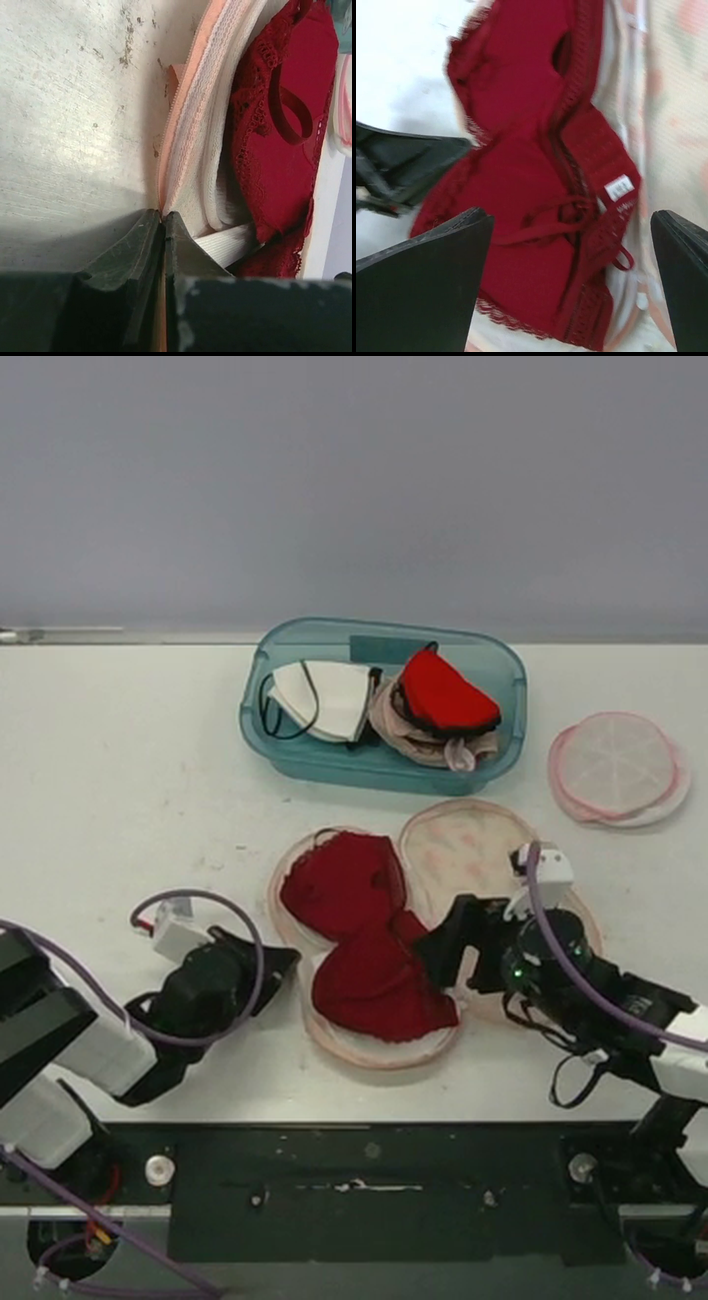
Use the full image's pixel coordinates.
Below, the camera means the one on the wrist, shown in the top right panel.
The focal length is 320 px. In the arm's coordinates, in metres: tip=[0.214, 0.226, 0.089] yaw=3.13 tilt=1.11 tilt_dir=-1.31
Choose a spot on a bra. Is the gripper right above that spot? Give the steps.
Bra: at (517, 168)
Going straight down, the gripper lands at: (616, 218)
Gap right in the image ≈ -0.066 m
Gap up in the image ≈ 0.035 m
Image right, in the arm's axes = (cos(yaw), sin(yaw)) = (cos(3.13), sin(3.13)) = (-1.000, 0.012)
Image up, in the arm's axes = (-sin(yaw), cos(yaw)) = (-0.012, -1.000)
Move = gap right · image right + gap up · image up = -0.066 · (-1.000, 0.012) + 0.035 · (-0.012, -1.000) = (0.066, -0.036) m
Target = tip + move = (0.214, 0.226) + (0.066, -0.036) = (0.280, 0.190) m
Length of the move = √(0.066² + (-0.036)²) = 0.075 m
Lined up (within 0.02 m)? 0.075 ≥ 0.02, so no
